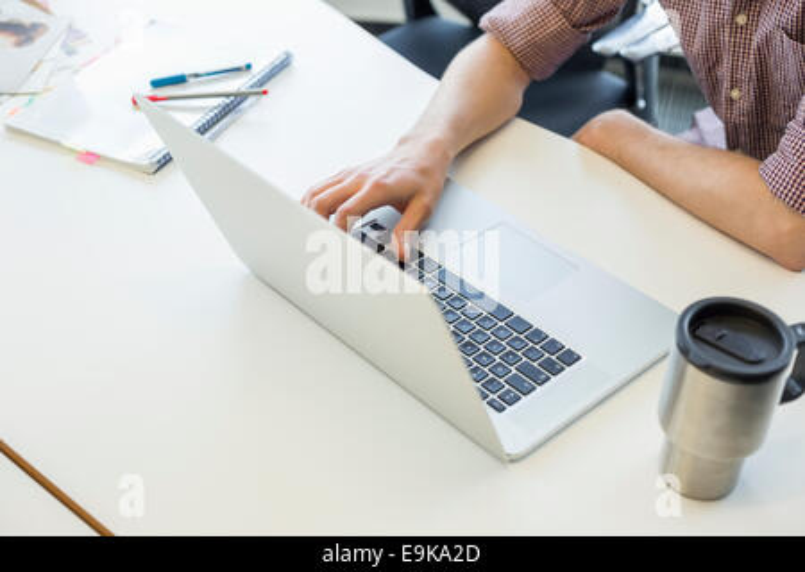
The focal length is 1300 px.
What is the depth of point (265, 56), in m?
1.384
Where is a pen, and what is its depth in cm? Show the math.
Location: (201, 95)
Endpoints: (131, 99), (267, 92)
Apparent span = √((267 - 131)² + (99 - 92)²) = 136 px
Physical span ≈ 13.8 cm
Depth = focal length × physical span / apparent span = 1300 × 13.8 / 136 = 131.9 cm
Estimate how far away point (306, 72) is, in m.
1.376
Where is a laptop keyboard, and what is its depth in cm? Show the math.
Location: (485, 331)
Endpoints: (369, 224), (542, 385)
Apparent span = √((542 - 369)² + (385 - 224)²) = 236 px
Physical span ≈ 18.7 cm
Depth = focal length × physical span / apparent span = 1300 × 18.7 / 236 = 103.0 cm
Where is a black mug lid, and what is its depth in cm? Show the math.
Location: (734, 340)
Endpoints: (677, 326), (793, 353)
Apparent span = √((793 - 677)² + (353 - 326)²) = 119 px
Physical span ≈ 7.7 cm
Depth = focal length × physical span / apparent span = 1300 × 7.7 / 119 = 84.1 cm
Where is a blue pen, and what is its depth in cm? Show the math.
Location: (194, 75)
Endpoints: (151, 83), (251, 67)
Apparent span = √((251 - 151)² + (83 - 67)²) = 101 px
Physical span ≈ 10.5 cm
Depth = focal length × physical span / apparent span = 1300 × 10.5 / 101 = 135.1 cm
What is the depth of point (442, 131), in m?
1.208
